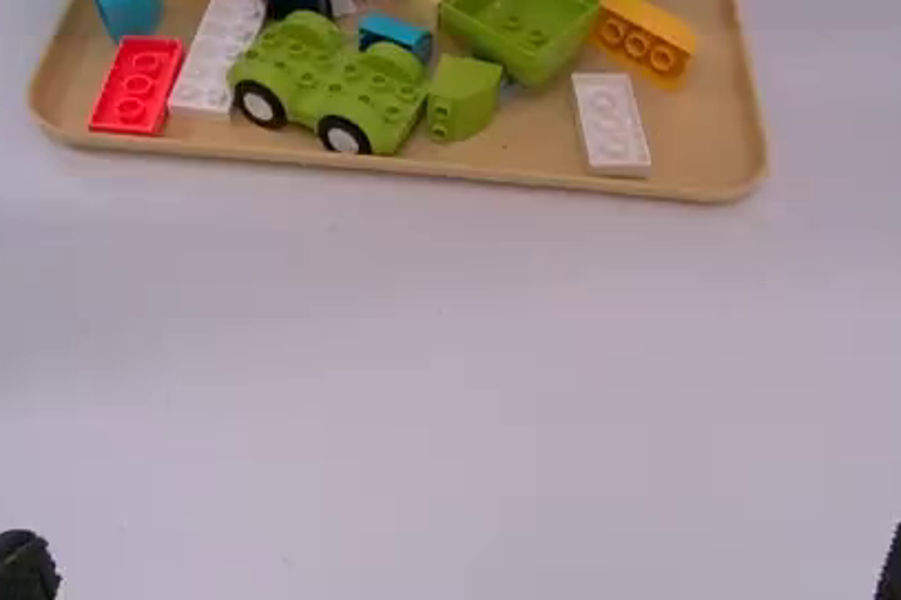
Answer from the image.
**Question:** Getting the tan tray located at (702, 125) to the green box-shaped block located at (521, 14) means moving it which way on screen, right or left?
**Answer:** Left.

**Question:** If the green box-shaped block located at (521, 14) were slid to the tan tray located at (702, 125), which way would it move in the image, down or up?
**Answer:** Down.

